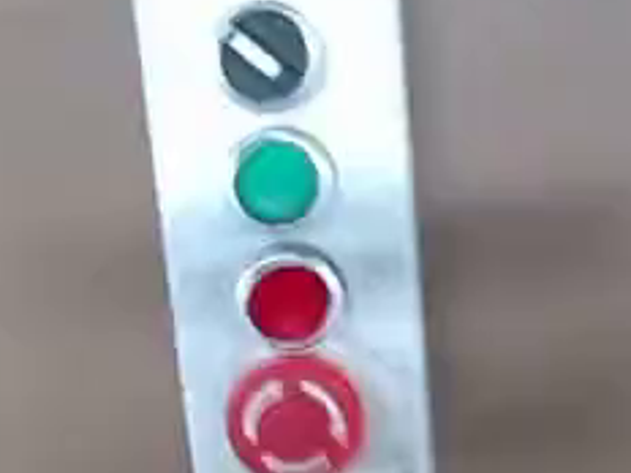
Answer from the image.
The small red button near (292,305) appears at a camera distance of 29.0 centimeters.
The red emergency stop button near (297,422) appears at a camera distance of 29.0 centimeters.
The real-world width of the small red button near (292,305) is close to 2.3 centimeters.
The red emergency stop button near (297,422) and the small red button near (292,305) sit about 3.2 centimeters from each other.
